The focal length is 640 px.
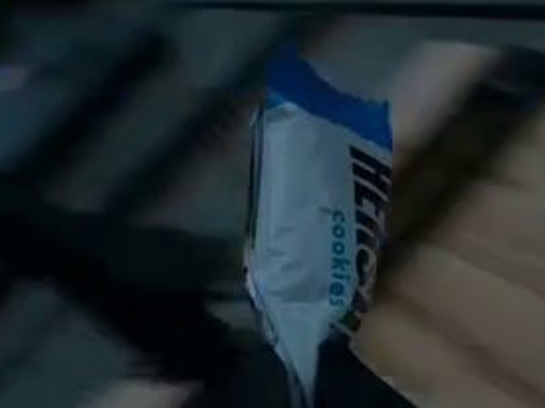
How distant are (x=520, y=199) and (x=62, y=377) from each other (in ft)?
6.862

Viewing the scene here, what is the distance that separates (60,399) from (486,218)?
2017 millimetres

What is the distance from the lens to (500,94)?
1.897 feet

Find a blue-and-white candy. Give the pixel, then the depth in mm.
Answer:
(318,199), 109 mm

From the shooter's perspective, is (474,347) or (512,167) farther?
(512,167)

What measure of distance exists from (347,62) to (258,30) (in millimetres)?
814

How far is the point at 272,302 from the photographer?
102 millimetres

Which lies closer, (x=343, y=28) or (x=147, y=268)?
(x=147, y=268)

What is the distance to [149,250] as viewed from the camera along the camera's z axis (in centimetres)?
44.3

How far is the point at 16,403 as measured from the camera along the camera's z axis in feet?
7.599

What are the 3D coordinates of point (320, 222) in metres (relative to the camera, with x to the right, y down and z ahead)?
(0.008, 0.003, 0.107)

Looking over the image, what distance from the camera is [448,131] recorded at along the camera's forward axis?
58.6 cm

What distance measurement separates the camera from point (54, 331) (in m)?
2.508

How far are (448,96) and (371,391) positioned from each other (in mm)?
571

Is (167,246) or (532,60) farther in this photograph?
(532,60)

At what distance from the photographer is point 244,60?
3.077m

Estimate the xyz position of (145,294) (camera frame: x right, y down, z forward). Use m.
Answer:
(-0.085, 0.060, 0.424)

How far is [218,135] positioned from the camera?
2.717m
